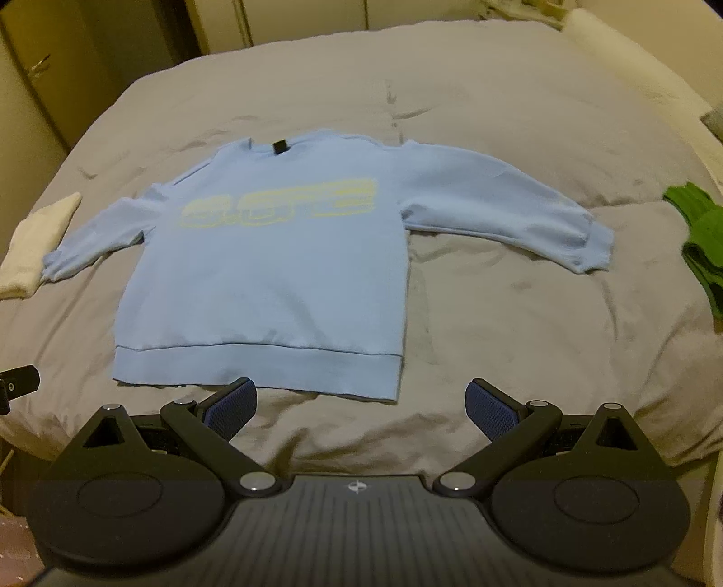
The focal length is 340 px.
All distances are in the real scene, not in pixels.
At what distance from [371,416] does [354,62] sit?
945 mm

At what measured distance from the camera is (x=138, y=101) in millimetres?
838

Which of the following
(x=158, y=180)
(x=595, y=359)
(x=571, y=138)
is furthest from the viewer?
(x=158, y=180)

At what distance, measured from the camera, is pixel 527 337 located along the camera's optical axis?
389mm

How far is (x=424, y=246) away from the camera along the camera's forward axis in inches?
18.80

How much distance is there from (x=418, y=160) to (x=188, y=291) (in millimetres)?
418

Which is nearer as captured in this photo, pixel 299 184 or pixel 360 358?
pixel 360 358

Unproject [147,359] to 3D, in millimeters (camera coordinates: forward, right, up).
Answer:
(397, -297, -64)

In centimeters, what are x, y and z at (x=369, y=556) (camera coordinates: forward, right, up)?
(4.2, 0.1, -3.7)

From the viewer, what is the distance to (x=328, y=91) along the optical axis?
71.1 centimetres

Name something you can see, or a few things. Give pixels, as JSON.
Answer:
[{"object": "green knit", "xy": [701, 244]}]

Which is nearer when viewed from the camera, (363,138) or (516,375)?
(516,375)

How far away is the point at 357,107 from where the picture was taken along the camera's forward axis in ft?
2.19

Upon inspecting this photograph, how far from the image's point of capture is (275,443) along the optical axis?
0.36m

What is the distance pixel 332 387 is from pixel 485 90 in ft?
2.21

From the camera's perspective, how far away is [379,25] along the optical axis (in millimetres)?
1394

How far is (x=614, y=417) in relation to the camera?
75 mm

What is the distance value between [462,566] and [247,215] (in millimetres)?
556
